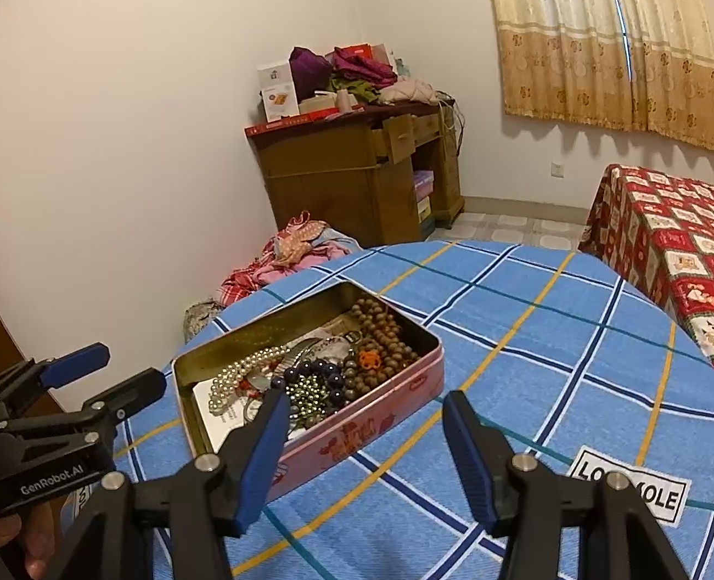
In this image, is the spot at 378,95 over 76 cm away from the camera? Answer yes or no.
Yes

